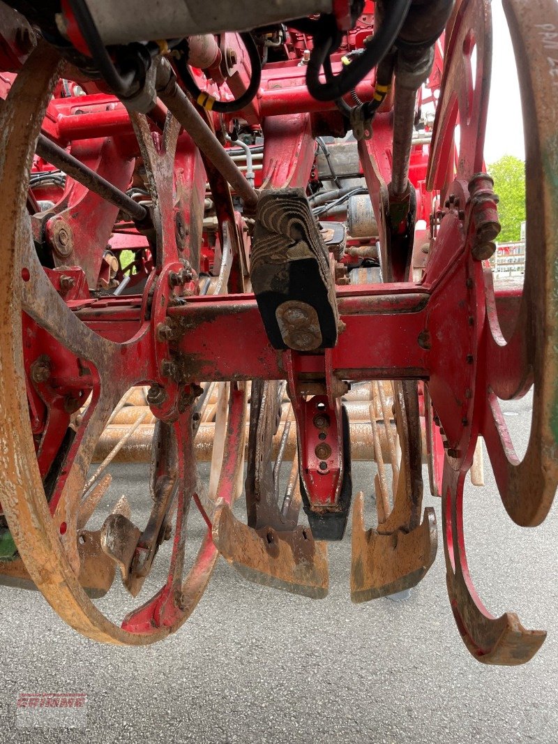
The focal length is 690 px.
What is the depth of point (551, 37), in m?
0.968
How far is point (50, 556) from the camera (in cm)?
101.3
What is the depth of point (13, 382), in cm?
100.4
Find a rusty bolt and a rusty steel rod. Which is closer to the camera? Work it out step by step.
Rusty bolt: pixel (483, 216), depth ≈ 118.9 cm
Rusty steel rod: pixel (203, 136), depth ≈ 153.5 cm
Compare the depths: 118.9 < 153.5
Closer to the camera: rusty bolt
